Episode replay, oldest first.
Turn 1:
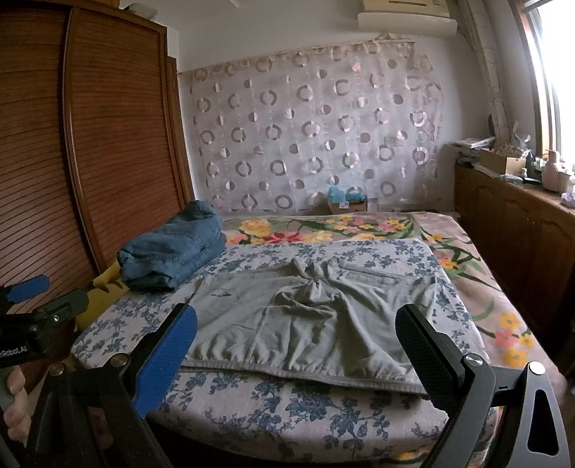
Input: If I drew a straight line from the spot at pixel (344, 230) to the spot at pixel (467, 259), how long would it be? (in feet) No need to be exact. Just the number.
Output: 2
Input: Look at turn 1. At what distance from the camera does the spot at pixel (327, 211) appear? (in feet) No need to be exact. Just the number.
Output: 8
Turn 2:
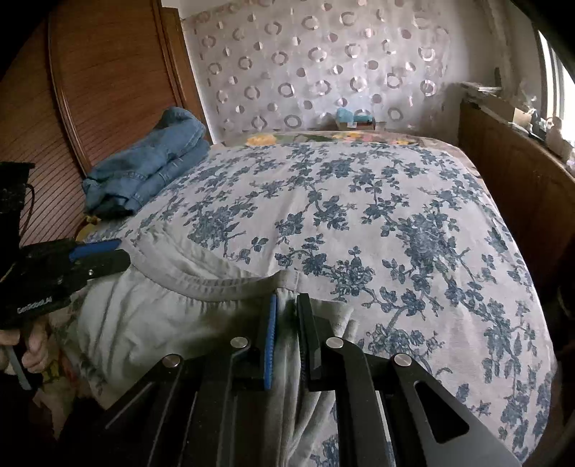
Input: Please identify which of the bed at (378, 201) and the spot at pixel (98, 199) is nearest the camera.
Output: bed at (378, 201)
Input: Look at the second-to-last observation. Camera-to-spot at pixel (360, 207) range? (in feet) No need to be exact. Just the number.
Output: 7
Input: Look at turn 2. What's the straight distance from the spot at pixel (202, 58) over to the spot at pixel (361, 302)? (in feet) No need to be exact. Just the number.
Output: 8
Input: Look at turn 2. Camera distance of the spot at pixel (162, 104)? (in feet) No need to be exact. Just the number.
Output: 3
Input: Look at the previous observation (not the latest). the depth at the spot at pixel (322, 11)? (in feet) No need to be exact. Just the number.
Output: 6
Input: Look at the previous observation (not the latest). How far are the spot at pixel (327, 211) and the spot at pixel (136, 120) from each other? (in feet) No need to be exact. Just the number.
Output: 6
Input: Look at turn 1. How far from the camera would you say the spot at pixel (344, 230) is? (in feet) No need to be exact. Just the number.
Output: 5
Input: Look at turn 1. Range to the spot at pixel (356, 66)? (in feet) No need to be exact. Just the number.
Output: 6
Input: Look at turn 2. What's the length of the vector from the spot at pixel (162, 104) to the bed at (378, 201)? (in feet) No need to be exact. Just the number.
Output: 4
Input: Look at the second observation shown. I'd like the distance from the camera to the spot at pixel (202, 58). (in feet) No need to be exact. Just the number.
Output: 5
